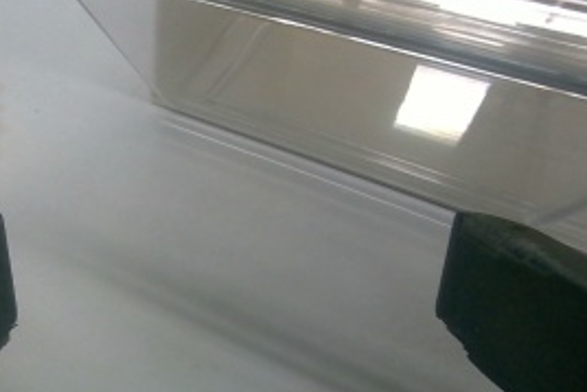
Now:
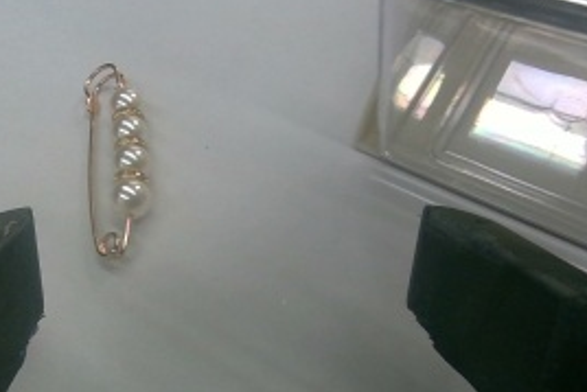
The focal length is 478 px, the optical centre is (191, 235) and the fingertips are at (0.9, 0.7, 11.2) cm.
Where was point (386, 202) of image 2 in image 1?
[176, 142]
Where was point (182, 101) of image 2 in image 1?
[18, 77]
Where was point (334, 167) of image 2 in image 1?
[135, 118]
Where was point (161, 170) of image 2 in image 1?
out of view
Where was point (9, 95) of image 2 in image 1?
out of view
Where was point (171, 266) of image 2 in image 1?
out of view
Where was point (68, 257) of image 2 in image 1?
out of view
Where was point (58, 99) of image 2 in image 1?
out of view
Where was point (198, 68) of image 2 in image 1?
[32, 51]
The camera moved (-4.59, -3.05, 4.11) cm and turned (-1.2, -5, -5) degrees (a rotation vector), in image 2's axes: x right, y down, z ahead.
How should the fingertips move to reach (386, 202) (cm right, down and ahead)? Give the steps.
Same point in image 1: (176, 142)
Lens distortion: small
With the camera's turn undone = (176, 142) rotated by (1.2, 5, 5) degrees = (226, 132)
Parallax in x = 226 − 386 = -160 px
Pixels from centre = 226 − 191 = 35 px
Depth = (focal length × move right − pixels from centre × move ahead) ÷ parallax = (478 × (-4.59) − 35 × 4.11) ÷ (-160) = (-2194.02 − 143.85) ÷ (-160) = -2337.87 ÷ (-160) = 14.6 cm
Right of the camera = (x − centre x) × depth ÷ focal length = (386 − 191) × 14.6 ÷ 478 = 6.0 cm
Down from the camera = (y − centre y) × depth ÷ focal length = (202 − 235) × 14.6 ÷ 478 = -1.0 cm
Offset = (right, down, depth) − fingertips = (6.0, -1.0, 14.6) − (0.9, 0.7, 11.2) = (5.1, -1.7, 3.4) cm
Between the fingers? no
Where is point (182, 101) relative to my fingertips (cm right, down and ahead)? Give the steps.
Same point in image 1: (18, 77)
Lens distortion: small
With the camera's turn undone = (18, 77) rotated by (1.2, 5, 5) degrees = (77, 58)
Parallax in x = 77 − 182 = -105 px
Pixels from centre = 77 − 191 = -114 px
Depth = (focal length × move right − pixels from centre × move ahead) ÷ parallax = (478 × (-4.59) − (-114) × 4.11) ÷ (-105) = (-2194.02 − (-468.54)) ÷ (-105) = -1725.48 ÷ (-105) = 16.4 cm
Right of the camera = (x − centre x) × depth ÷ focal length = (182 − 191) × 16.4 ÷ 478 = -0.3 cm
Down from the camera = (y − centre y) × depth ÷ focal length = (101 − 235) × 16.4 ÷ 478 = -4.6 cm
Offset = (right, down, depth) − fingertips = (-0.3, -4.6, 16.4) − (0.9, 0.7, 11.2) = (-1.2, -5.3, 5.2) cm
Between the fingers? no
